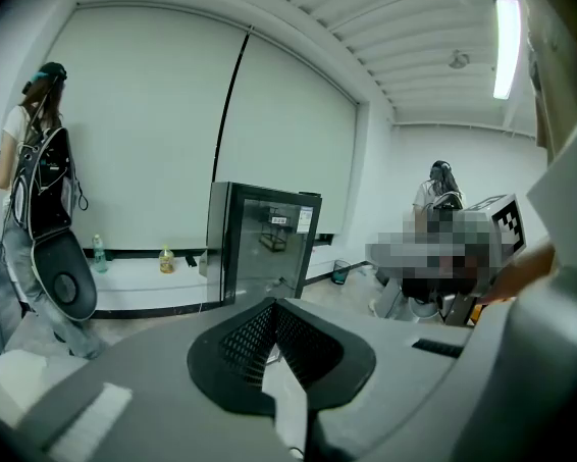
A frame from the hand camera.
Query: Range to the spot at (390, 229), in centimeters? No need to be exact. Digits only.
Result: 252
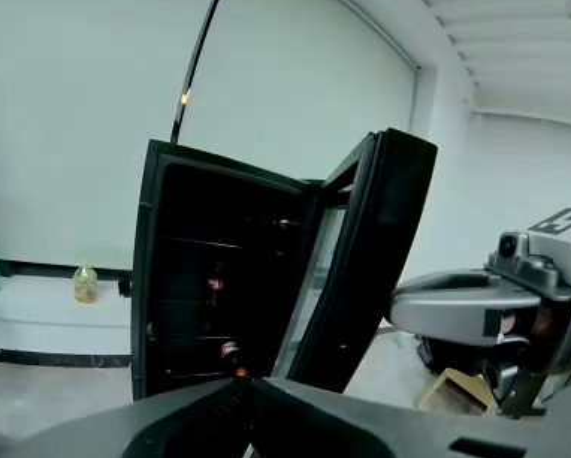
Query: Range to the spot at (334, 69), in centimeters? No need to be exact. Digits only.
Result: 139
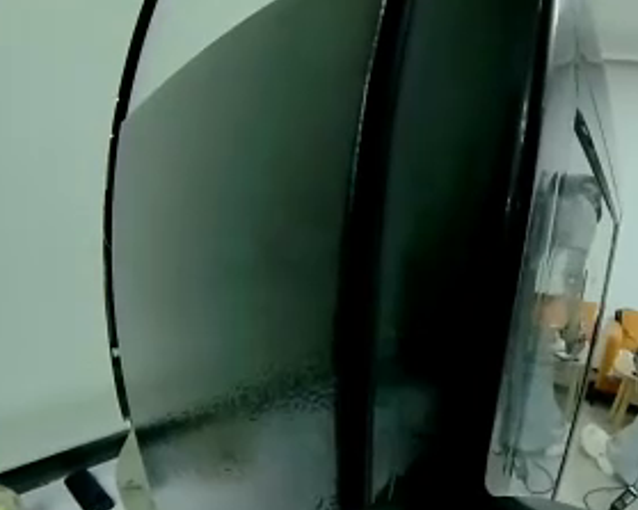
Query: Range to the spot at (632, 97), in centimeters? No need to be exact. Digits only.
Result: 196
